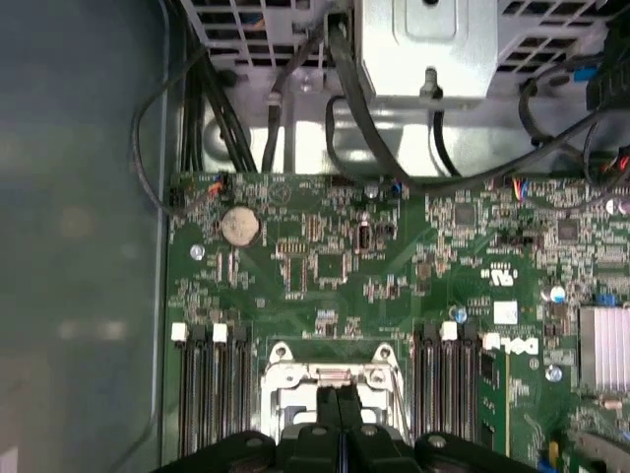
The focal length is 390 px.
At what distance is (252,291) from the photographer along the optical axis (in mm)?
213

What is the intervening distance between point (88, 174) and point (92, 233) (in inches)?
0.84

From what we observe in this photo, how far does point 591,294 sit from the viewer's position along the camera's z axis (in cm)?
21.5

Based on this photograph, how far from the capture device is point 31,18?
11.3 cm

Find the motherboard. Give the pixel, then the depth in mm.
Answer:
(326, 266), 214 mm

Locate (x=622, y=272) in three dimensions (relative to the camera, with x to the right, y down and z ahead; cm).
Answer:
(17.3, 1.7, 21.6)

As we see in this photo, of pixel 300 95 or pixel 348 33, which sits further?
pixel 300 95

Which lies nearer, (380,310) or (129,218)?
(129,218)

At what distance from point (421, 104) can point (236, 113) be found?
0.128m

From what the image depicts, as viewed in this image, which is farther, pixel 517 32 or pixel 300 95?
pixel 300 95

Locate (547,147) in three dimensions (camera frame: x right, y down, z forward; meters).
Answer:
(0.122, -0.049, 0.201)

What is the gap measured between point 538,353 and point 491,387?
0.043 m

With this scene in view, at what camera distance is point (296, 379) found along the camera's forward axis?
0.205 meters

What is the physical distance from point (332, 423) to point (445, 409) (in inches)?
4.61

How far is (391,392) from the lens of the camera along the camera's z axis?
0.208 m

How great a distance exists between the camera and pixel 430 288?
0.214 metres

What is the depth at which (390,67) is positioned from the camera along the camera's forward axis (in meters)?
0.136

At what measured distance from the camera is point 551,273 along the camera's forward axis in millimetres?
216
